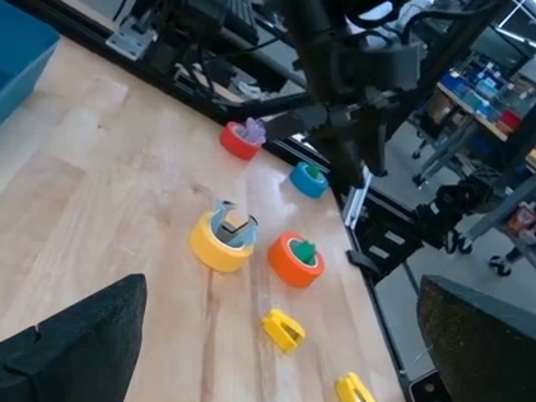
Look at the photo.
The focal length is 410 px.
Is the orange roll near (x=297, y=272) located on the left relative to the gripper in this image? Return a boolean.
False
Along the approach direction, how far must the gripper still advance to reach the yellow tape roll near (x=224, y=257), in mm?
Roughly 260 millimeters
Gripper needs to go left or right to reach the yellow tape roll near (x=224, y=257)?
Left
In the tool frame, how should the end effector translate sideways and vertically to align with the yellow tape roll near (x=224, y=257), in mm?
26 millimeters to the left, then 116 millimeters down
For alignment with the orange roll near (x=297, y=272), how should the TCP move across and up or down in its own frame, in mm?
50 millimeters to the right, then 155 millimeters down
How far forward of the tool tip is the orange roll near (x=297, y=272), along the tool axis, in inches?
Roughly 11.9 inches
